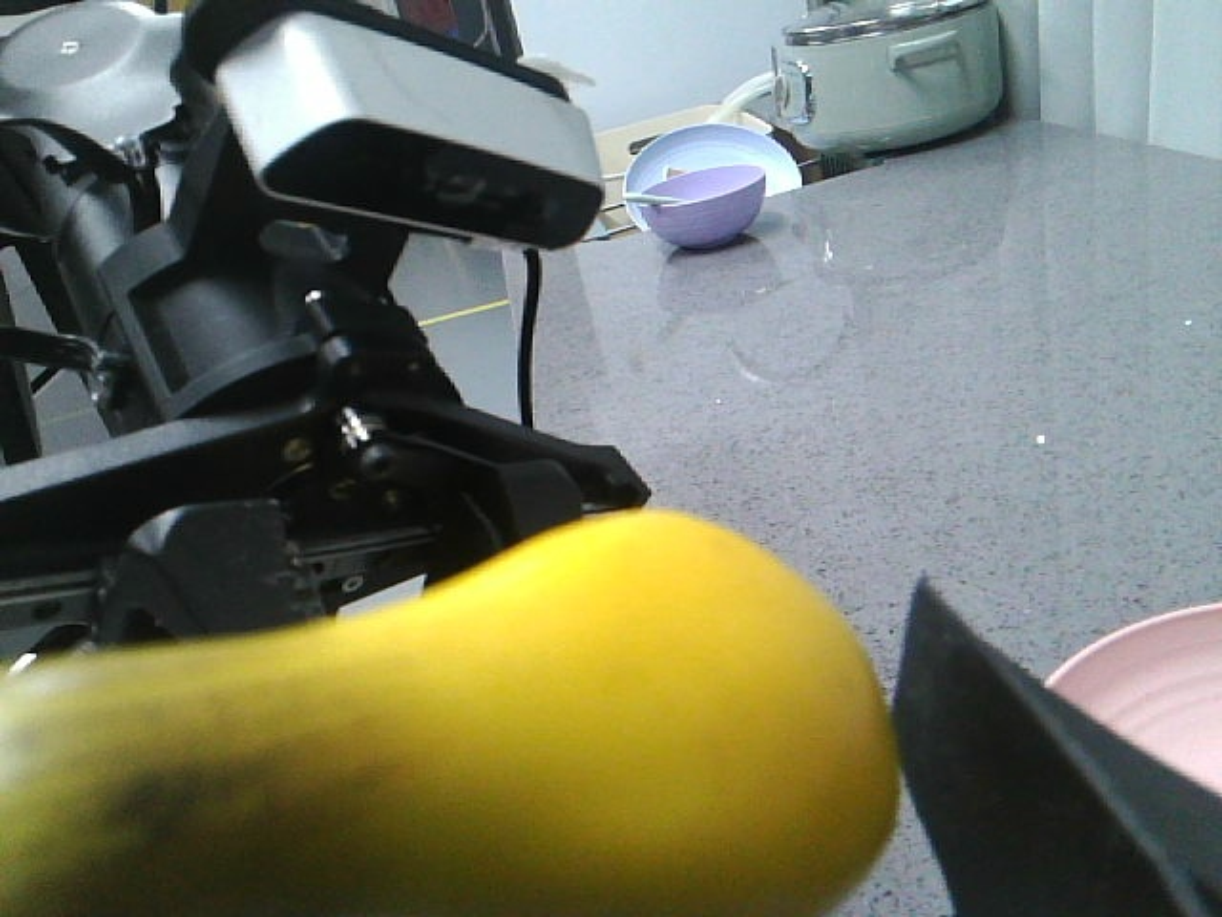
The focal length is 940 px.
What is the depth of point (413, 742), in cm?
5.2
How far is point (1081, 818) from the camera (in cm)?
7.3
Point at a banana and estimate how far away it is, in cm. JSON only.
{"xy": [625, 721], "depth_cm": 5.8}
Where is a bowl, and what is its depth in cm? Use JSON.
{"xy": [722, 199], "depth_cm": 85.6}
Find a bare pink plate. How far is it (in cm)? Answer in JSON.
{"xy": [1148, 679], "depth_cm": 32.2}
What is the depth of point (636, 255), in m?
0.919
